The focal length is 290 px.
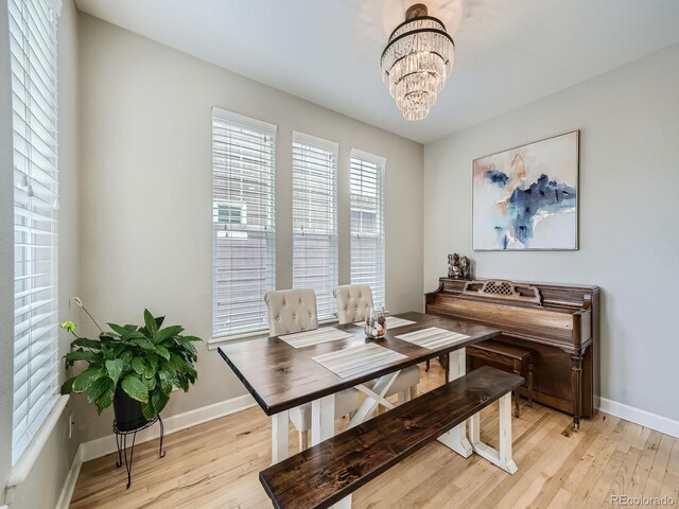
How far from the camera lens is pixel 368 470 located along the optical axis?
1185 millimetres

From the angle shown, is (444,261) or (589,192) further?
(444,261)

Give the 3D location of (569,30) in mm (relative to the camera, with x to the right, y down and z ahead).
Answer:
(1605, -1568, 1991)

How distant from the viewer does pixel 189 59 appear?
2.31m

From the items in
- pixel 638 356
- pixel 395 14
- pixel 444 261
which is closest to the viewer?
pixel 395 14

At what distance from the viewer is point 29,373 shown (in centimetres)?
115

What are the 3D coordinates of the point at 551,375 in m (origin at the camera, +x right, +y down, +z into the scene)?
(1.88, 1.08, 2.53)

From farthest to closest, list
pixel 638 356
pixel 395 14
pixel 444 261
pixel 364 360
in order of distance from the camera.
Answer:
pixel 444 261 → pixel 638 356 → pixel 395 14 → pixel 364 360

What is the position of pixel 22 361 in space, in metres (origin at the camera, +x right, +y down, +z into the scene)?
(-1.22, 0.41, 1.10)

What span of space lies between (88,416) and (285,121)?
2.81m

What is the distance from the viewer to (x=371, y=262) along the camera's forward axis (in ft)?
11.5

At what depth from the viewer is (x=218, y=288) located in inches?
96.1

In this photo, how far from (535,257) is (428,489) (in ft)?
7.75

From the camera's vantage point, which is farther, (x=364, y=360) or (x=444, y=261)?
(x=444, y=261)

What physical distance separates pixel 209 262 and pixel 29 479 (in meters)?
1.52

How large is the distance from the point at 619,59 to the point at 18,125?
386 centimetres

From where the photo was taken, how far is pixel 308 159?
2.95 m

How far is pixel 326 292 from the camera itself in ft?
10.1

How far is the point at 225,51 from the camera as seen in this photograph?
2.26m

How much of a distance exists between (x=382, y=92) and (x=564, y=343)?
8.94 feet

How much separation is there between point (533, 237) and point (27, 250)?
3.71m

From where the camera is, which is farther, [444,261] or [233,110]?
[444,261]

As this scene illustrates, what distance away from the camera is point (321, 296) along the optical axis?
10.0 ft
